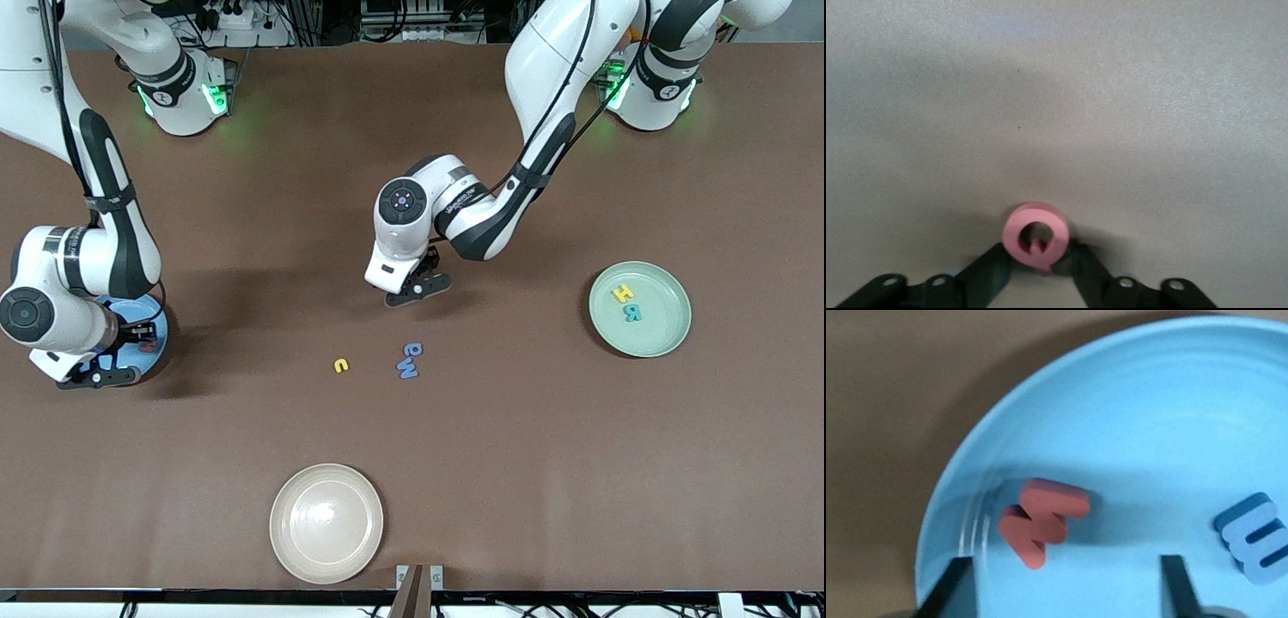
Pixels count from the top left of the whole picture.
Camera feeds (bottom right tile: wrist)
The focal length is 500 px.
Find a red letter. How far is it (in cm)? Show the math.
Location: (1044, 523)
Endpoints: (1013, 549), (1068, 485)
Apparent span = sqrt((1068 - 1013)**2 + (549 - 485)**2) = 84 px
Real span ~ 3.1 cm
Distance from the camera = focal length * real span / apparent span = 500 * 3.1 / 84 = 18.5 cm
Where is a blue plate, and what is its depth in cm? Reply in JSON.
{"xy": [1201, 418], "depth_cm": 18.1}
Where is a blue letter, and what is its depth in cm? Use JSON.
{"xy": [1259, 539], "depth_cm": 19.3}
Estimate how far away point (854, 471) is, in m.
0.18
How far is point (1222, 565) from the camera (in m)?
0.20
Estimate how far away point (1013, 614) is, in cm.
19.6
